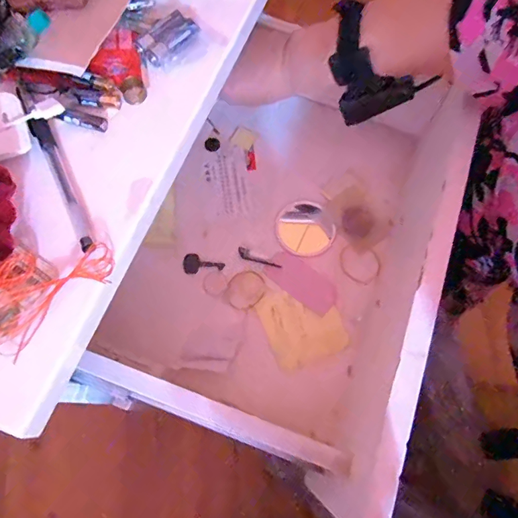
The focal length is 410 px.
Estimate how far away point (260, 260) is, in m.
0.426
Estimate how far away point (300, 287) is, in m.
0.422
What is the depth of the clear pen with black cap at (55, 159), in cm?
27.5
